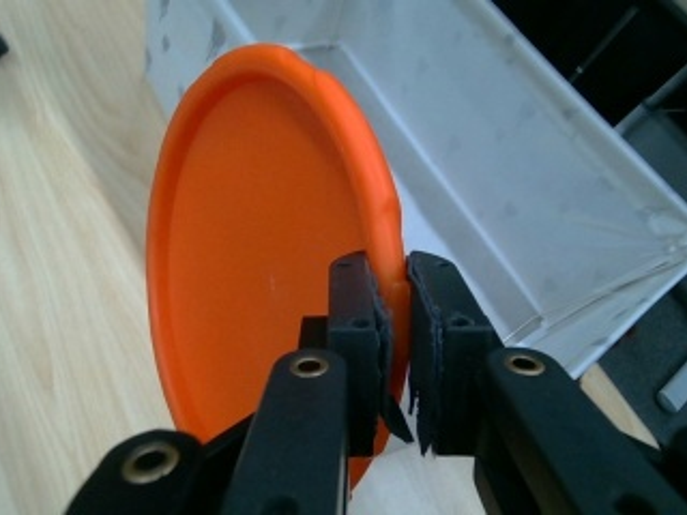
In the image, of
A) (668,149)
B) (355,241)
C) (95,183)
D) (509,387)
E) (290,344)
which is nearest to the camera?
(509,387)

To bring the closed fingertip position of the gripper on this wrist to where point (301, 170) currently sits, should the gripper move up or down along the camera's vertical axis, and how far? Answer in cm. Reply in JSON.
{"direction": "up", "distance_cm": 3.8}

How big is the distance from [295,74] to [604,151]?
36.5 cm

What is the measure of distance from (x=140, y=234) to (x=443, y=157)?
13.64 inches

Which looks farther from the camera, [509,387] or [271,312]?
[271,312]

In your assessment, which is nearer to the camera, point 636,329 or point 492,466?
point 492,466

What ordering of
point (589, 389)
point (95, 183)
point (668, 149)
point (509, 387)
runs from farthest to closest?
point (668, 149) → point (589, 389) → point (95, 183) → point (509, 387)

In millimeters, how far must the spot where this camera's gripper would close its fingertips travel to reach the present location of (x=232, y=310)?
119

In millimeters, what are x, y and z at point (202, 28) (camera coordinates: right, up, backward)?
(-102, 166, -338)

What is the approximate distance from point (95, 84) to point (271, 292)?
1.359 ft

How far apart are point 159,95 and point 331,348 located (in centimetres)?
47.7

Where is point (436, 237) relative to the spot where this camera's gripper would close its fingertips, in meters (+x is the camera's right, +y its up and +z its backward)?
(0.094, 0.029, -0.411)

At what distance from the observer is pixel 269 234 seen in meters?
0.189

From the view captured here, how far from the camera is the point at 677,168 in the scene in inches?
59.15

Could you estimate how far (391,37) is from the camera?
0.564 metres

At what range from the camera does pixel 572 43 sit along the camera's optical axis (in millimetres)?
1707

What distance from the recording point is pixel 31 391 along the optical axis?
334 millimetres

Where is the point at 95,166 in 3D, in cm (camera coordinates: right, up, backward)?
(-23.0, 8.5, -43.5)

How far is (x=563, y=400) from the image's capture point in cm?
6.1

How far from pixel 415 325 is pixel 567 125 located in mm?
408

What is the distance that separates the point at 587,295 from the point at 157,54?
1.575 feet

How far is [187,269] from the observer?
0.773 ft

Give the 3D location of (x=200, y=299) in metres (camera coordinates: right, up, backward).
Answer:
(-0.070, -0.021, -0.230)

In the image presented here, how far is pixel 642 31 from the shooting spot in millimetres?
1519

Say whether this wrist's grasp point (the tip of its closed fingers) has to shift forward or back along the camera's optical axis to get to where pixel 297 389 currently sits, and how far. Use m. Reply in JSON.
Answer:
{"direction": "back", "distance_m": 0.047}

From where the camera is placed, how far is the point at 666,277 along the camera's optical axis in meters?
0.337

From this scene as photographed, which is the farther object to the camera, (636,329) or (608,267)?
(636,329)
